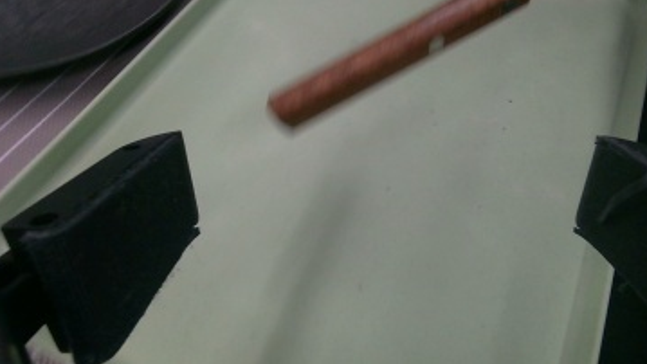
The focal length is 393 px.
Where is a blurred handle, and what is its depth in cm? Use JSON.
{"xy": [403, 43], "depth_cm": 13.6}
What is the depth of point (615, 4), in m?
0.297
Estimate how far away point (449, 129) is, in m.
0.229
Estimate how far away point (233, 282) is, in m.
0.177
